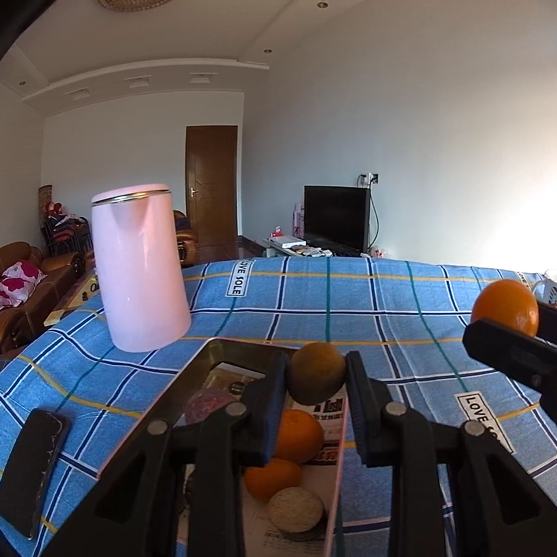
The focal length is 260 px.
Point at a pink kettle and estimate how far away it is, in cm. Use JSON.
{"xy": [139, 270], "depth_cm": 26.9}
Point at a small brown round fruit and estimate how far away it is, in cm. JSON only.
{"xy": [316, 372], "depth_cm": 10.4}
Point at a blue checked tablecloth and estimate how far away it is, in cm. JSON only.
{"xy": [366, 309], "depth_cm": 41.7}
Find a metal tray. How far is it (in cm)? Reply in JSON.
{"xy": [221, 349], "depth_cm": 26.7}
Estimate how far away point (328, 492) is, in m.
0.15
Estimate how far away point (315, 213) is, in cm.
207.2
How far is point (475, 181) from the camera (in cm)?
108.5
